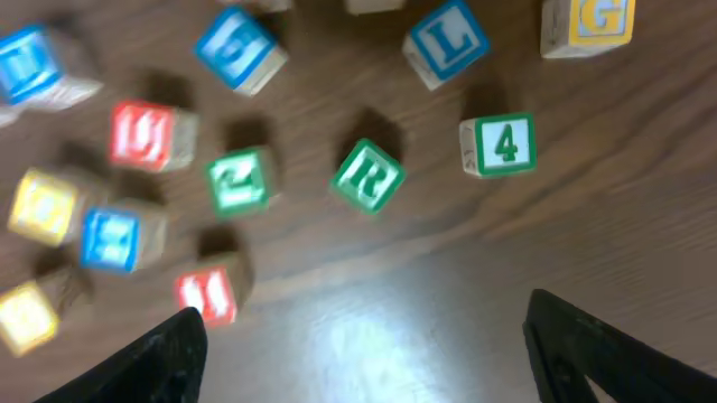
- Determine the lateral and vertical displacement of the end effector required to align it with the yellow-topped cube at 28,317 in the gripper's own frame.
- The in-plane displacement from the gripper axis to the yellow-topped cube at 28,317 amounts to 188 millimeters to the left and 76 millimeters down.
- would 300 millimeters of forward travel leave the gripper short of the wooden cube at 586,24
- no
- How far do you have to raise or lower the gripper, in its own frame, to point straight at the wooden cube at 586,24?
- For the arm to point straight at the wooden cube at 586,24, its up/down shift in the end effector's frame is 76 millimeters up.
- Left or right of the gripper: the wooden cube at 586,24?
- Right for the wooden cube at 586,24.
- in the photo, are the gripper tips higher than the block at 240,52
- No.
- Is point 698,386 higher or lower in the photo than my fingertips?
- Point 698,386 is lower in the photo.
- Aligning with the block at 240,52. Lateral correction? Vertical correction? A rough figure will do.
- Jog 58 millimeters to the left and 63 millimeters up.
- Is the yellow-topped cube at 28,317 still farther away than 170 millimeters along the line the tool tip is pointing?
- no
